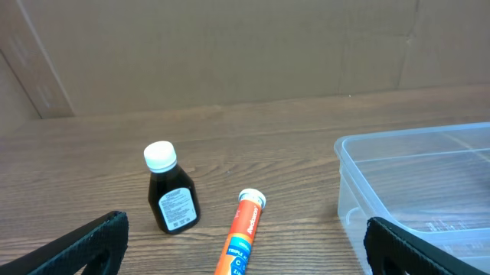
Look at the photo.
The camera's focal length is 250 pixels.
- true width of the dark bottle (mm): 47
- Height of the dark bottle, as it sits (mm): 109
